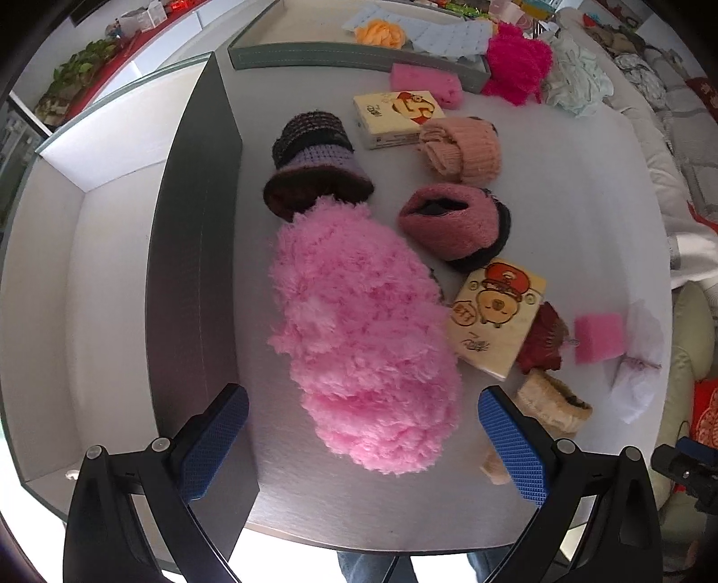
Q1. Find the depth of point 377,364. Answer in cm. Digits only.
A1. 10.6

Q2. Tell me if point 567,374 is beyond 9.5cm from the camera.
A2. Yes.

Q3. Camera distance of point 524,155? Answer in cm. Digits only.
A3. 21.5

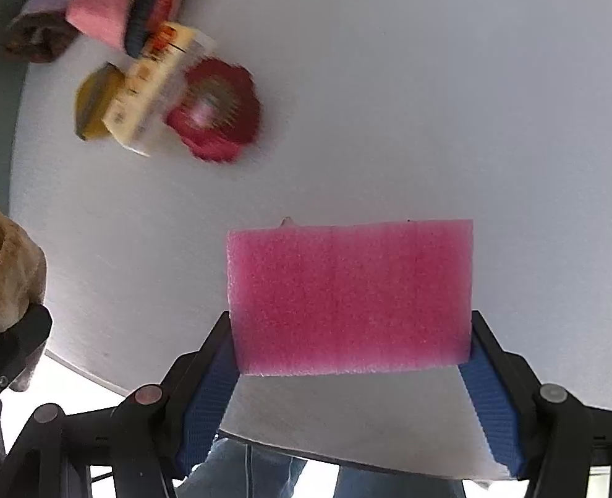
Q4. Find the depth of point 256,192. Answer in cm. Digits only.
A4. 19.7

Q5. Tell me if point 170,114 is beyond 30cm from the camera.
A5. No.

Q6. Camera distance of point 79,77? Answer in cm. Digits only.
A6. 20.8

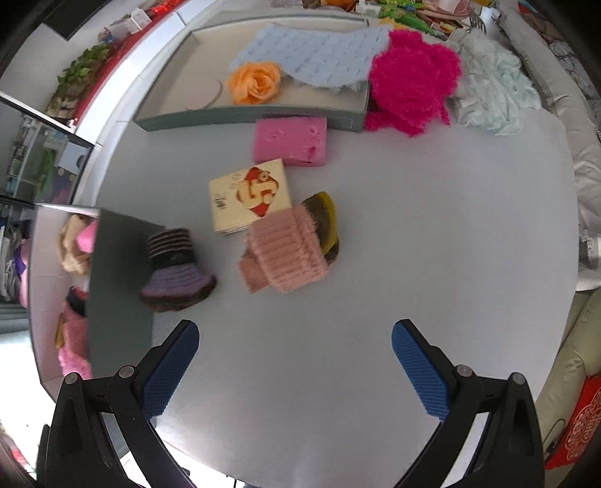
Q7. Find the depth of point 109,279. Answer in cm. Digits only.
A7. 14.9

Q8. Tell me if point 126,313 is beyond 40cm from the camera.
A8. No.

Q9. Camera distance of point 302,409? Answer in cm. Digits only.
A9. 19.3

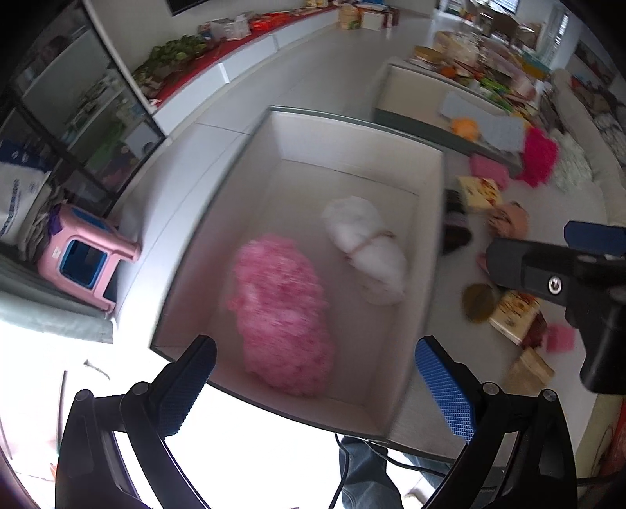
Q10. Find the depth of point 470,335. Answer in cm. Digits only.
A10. 24.0

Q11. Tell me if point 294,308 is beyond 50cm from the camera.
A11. No.

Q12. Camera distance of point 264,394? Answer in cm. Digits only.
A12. 17.1

